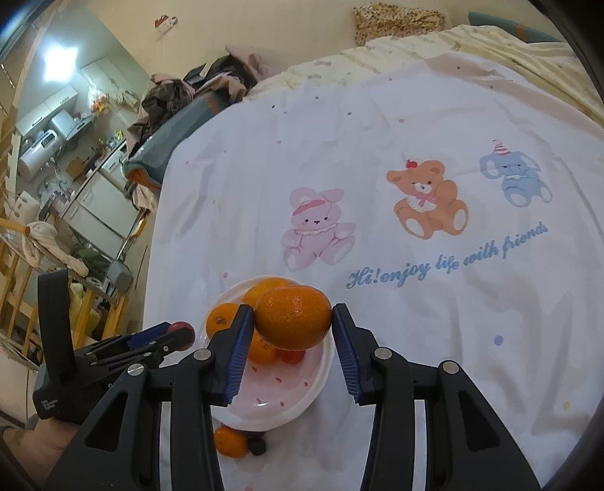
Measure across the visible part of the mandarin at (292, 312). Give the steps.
Real size ≈ 3.4 cm
Opposite edges: (292, 285), (292, 350)
Size in pixels = 350 - 285 = 65 px
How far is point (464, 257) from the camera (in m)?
0.208
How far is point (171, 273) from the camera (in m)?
0.381
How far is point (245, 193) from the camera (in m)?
0.443
